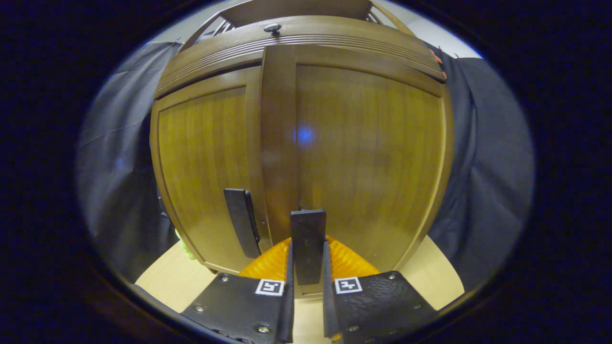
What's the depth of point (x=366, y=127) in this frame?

12.8 cm.

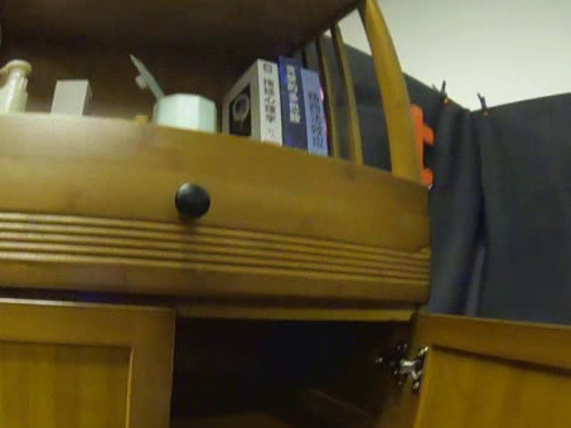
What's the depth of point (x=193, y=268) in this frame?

26.0 cm.

